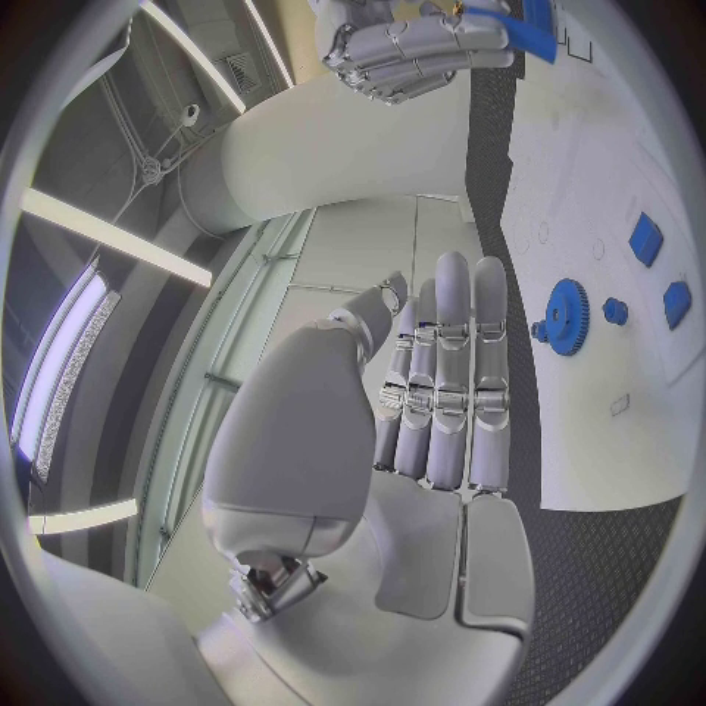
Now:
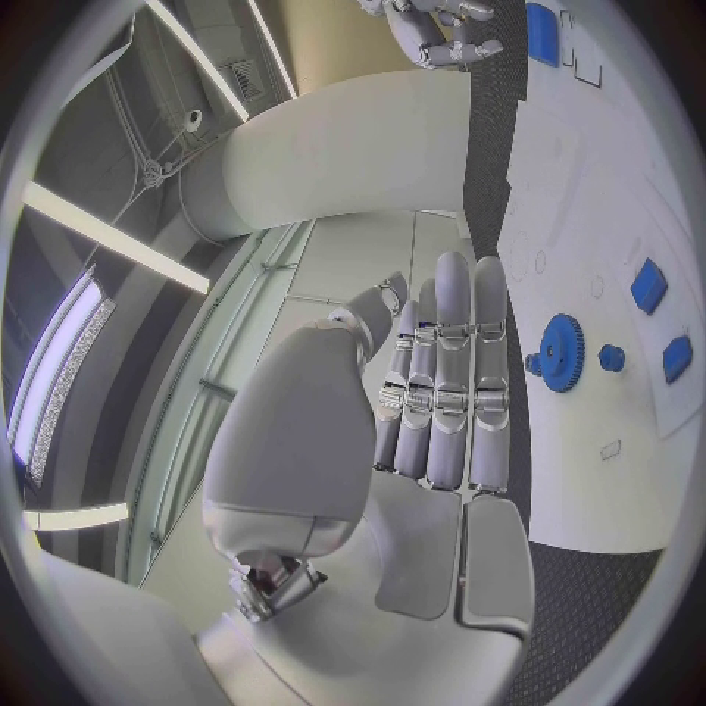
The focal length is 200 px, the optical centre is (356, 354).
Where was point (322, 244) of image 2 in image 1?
[324, 233]
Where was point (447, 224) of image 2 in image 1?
[450, 207]
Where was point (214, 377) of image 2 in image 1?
[219, 369]
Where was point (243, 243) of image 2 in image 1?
[244, 235]
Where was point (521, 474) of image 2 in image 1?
[530, 444]
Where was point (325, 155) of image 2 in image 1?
[325, 142]
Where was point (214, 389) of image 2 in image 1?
[219, 381]
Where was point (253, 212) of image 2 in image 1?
[253, 203]
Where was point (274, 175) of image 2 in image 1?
[274, 165]
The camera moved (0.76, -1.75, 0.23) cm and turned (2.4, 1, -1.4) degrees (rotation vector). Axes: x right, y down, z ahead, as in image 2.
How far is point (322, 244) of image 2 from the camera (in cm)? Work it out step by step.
Same point in image 1: (324, 233)
Lens distortion: too large to triangulate
Depth by eye ≈ 160.7 cm
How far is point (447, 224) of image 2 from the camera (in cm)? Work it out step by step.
Same point in image 1: (450, 207)
Lens distortion: too large to triangulate
Depth by eye ≈ 141.1 cm
